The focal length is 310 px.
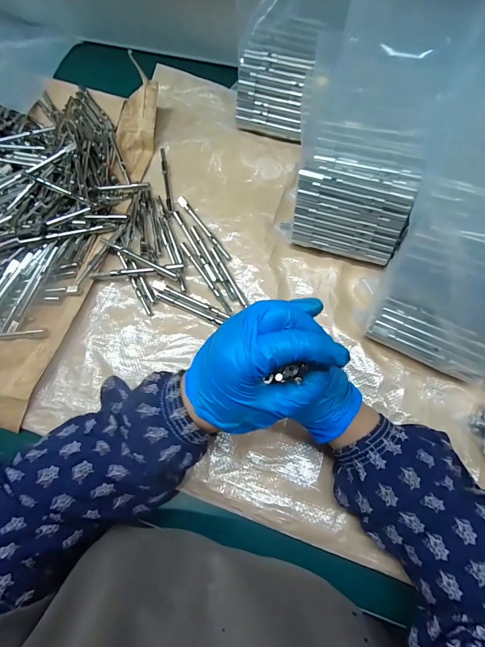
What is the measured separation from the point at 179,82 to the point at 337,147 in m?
0.30

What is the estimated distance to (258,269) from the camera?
37.4cm

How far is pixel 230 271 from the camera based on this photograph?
0.38 m

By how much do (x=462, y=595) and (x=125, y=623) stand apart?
22.7 centimetres

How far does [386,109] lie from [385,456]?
0.34 m

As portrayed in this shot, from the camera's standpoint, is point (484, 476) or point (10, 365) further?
point (10, 365)

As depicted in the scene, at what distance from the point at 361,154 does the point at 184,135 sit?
0.865 feet

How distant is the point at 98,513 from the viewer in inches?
9.60

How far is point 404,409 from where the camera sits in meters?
0.32

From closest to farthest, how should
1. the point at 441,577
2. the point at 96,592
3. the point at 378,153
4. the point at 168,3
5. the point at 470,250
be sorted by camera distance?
1. the point at 96,592
2. the point at 441,577
3. the point at 470,250
4. the point at 378,153
5. the point at 168,3

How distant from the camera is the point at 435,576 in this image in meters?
0.23

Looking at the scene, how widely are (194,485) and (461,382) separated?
29.3cm

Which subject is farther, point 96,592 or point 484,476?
point 484,476

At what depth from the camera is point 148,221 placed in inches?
15.95

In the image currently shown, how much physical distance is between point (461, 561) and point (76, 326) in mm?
413

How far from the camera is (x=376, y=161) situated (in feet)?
1.05

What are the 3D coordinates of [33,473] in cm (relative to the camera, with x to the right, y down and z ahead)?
(-16.1, 11.5, 24.1)

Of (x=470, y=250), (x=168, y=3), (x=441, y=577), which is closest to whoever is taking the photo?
(x=441, y=577)

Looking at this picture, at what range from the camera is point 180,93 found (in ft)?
1.55

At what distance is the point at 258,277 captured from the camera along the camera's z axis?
0.37 m

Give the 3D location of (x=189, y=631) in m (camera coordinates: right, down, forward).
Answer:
(-0.033, 0.190, 0.194)

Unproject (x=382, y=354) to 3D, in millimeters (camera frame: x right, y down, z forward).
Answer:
(153, 34, 342)

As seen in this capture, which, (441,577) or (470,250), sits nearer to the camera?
(441,577)
